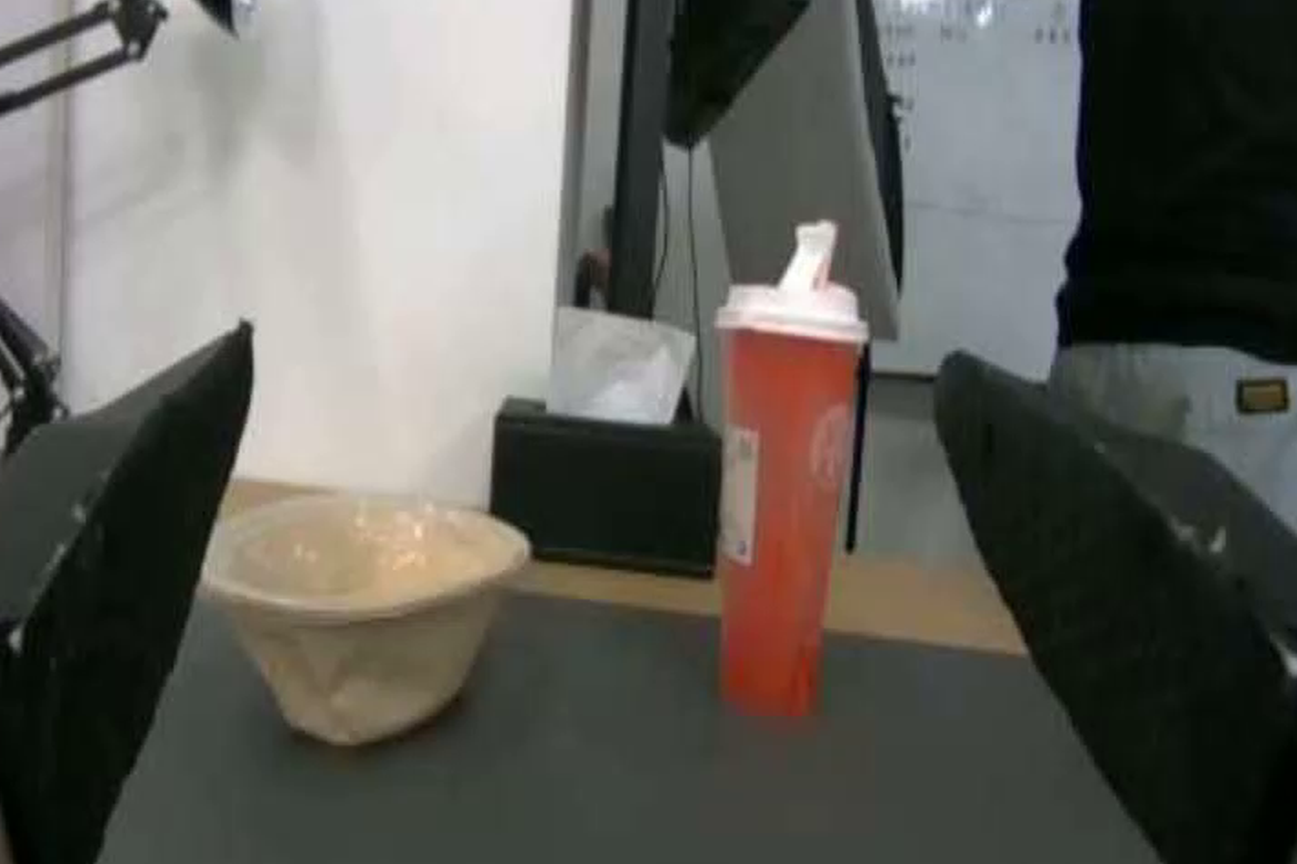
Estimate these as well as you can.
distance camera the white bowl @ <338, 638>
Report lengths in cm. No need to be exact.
41 cm.

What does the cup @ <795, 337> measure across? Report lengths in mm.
70 mm.

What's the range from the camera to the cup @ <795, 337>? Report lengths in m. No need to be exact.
0.49 m.

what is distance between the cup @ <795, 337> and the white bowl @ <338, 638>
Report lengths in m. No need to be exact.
0.27 m.

